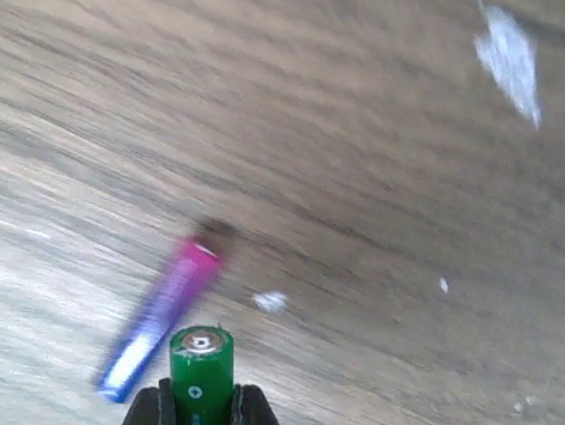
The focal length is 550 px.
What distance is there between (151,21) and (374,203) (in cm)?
6.2

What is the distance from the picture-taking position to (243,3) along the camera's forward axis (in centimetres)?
11.5

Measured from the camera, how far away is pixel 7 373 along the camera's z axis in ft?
0.428

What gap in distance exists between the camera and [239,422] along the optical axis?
7.6 cm

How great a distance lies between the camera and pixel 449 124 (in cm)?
12.1

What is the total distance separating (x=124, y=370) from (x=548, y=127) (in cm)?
10.7

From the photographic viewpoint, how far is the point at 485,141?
121 millimetres

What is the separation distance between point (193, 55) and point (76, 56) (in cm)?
2.6

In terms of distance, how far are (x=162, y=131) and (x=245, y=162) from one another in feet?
0.064

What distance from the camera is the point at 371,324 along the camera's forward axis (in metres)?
0.129

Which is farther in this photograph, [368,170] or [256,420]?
[368,170]

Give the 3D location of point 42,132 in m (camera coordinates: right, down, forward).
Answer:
(-0.054, -0.018, 0.120)

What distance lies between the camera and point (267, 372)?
13.1 cm

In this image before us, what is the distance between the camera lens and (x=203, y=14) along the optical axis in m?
0.116

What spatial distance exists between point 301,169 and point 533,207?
0.165 ft

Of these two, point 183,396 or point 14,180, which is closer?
point 183,396

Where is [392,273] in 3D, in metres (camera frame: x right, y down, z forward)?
(0.024, 0.014, 0.127)

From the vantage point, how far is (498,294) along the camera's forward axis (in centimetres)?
12.8

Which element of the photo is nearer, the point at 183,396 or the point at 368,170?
the point at 183,396

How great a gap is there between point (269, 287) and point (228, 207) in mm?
21

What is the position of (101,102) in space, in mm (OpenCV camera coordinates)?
(-40, -25, 119)
